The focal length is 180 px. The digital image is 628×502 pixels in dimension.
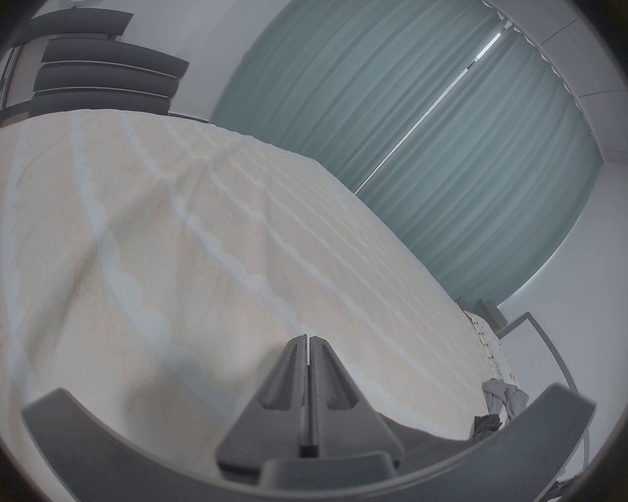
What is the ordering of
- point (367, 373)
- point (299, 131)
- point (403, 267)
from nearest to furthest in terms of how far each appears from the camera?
point (367, 373)
point (403, 267)
point (299, 131)

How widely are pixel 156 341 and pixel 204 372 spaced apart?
3.0 centimetres

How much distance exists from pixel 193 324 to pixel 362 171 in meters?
1.368

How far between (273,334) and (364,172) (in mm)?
1338

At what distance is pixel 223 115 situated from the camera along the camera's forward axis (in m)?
1.394

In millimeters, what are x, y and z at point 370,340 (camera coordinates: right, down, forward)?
(64, 100, 183)

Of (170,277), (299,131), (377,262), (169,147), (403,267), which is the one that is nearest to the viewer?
(170,277)

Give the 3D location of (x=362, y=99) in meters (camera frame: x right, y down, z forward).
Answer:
(0.356, -1.089, 1.019)

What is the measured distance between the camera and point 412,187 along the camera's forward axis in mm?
1161

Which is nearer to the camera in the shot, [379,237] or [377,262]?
[377,262]

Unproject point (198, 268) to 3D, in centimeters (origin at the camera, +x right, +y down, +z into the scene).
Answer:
(-8.2, 1.3, 11.3)

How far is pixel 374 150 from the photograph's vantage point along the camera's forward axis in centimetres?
114.7

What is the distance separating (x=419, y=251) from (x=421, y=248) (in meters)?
0.035

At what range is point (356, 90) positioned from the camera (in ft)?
3.281

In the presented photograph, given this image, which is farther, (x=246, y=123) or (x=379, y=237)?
(x=246, y=123)

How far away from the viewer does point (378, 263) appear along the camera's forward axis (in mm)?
381

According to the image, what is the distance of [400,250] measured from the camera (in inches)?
28.30

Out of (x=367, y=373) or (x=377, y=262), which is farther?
(x=377, y=262)

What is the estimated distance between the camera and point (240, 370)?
87mm

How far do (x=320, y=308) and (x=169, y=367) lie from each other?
0.133 metres

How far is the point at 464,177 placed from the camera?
1.010 m

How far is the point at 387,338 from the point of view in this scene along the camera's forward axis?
0.686ft

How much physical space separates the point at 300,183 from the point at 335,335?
0.373 meters
